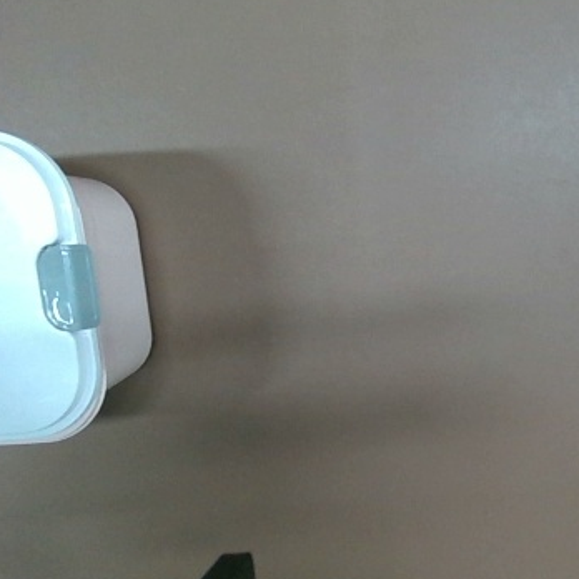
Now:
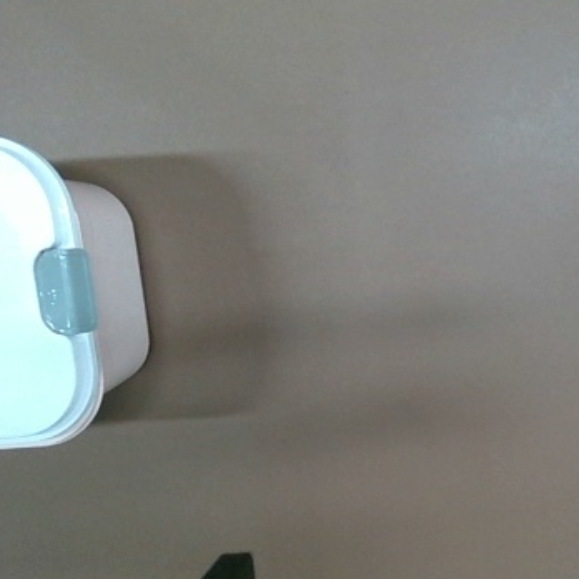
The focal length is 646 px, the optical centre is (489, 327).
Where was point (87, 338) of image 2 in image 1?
[90, 334]
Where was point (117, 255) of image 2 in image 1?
[120, 251]
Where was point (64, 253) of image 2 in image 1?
[66, 249]
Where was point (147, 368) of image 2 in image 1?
[149, 364]
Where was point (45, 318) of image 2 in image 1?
[48, 314]
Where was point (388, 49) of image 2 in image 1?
[392, 44]
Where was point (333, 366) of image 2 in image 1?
[336, 363]
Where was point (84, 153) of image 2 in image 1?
[86, 149]
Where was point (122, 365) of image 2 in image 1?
[125, 361]
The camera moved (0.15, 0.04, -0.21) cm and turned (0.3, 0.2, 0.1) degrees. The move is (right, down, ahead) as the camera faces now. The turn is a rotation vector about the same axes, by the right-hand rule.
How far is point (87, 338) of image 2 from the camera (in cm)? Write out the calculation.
Same point in image 1: (90, 334)
Lens distortion: small
Corrected for the turn = (90, 334) rotated by (-0.3, -0.2, -0.1) degrees = (87, 338)
Parallax in x = 87 − 87 = 0 px, too small to triangulate
Estimated depth ≈ 50.2 cm
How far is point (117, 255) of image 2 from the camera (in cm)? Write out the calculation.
Same point in image 1: (120, 251)
Lens distortion: small
Corrected for the turn = (120, 251) rotated by (-0.3, -0.2, -0.1) degrees = (117, 255)
Parallax in x = 117 − 117 = 0 px, too small to triangulate
Estimated depth ≈ 57.6 cm
